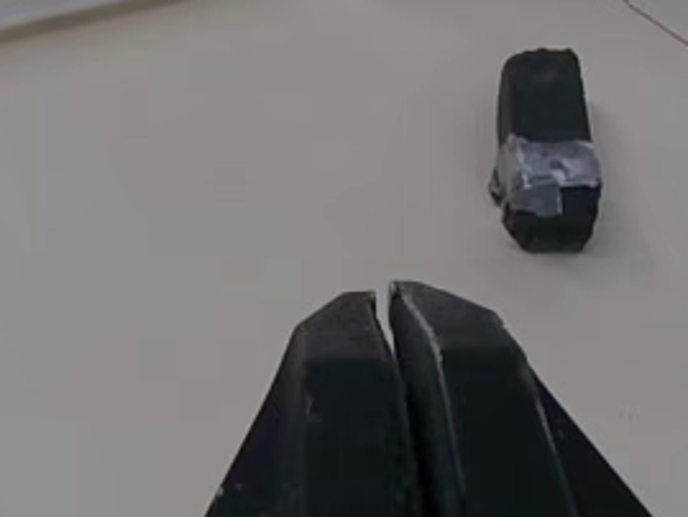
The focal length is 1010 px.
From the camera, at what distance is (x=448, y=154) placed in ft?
0.64

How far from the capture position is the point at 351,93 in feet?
0.66

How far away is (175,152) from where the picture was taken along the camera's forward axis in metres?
0.19

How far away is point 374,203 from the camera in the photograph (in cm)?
18.7

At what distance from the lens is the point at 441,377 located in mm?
75

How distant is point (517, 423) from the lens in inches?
2.82

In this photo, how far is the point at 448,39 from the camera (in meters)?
0.21

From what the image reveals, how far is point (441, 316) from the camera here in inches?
3.34

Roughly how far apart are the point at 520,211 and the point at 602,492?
0.11 m

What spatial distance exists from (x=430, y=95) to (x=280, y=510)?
0.478ft

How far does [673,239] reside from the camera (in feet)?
0.62

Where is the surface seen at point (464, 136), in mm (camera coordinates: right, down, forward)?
(23, -24, 198)

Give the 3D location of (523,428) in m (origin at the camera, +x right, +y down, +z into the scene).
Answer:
(0.012, 0.012, 0.071)

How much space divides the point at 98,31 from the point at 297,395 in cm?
15.1

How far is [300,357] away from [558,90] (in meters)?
0.12

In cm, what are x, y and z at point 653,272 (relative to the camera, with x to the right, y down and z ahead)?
(5.6, 0.2, 18.4)

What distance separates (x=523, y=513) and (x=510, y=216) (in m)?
0.12
